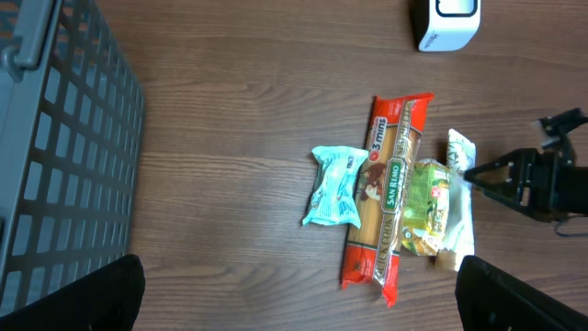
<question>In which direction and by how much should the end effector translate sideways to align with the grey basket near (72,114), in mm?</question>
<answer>left 180 millimetres</answer>
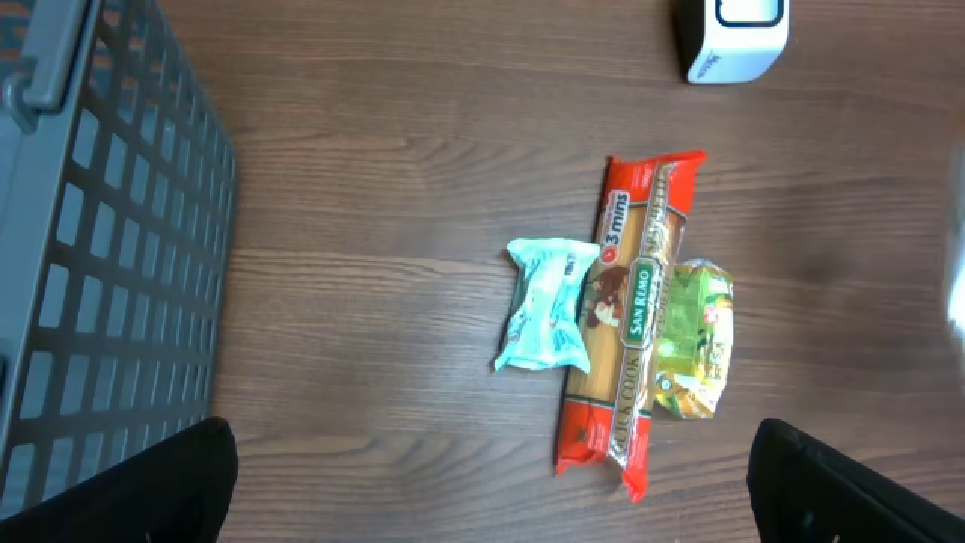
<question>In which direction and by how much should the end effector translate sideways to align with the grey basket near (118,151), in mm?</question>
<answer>left 193 millimetres</answer>
